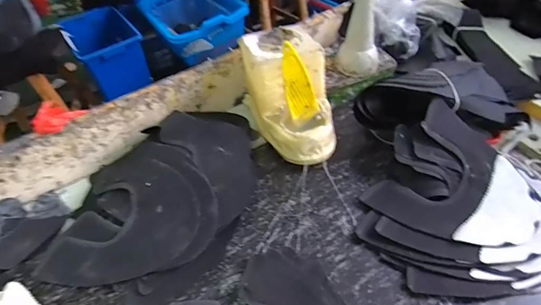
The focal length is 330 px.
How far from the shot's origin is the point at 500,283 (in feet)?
1.175

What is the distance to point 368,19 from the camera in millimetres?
520

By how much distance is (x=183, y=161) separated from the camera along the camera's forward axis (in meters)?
0.432

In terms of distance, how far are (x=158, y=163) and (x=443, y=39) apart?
0.621 m

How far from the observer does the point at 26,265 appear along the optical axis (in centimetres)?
39.3

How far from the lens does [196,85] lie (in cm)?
53.7

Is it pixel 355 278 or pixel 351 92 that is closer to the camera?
pixel 355 278

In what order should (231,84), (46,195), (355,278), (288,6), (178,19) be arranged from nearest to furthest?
(355,278) < (46,195) < (231,84) < (178,19) < (288,6)

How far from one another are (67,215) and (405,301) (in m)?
0.438

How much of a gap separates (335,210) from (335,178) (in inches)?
2.01

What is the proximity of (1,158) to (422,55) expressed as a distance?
70.6 cm

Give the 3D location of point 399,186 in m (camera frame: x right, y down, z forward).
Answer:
(0.170, 0.045, 0.440)

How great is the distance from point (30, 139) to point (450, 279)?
21.39 inches

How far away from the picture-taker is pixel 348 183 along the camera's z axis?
1.506 ft

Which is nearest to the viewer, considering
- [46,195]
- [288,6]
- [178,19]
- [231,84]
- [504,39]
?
[46,195]

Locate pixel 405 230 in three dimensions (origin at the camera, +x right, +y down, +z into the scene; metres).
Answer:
(0.161, 0.093, 0.397)

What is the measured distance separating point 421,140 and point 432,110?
0.139 ft

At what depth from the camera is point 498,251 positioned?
368 millimetres

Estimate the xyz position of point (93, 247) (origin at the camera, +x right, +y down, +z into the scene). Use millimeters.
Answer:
(-207, 111, 390)

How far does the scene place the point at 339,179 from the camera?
1.522 ft

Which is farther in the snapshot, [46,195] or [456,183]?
[46,195]

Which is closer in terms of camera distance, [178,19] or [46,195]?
[46,195]

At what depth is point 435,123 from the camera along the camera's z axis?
1.451 feet
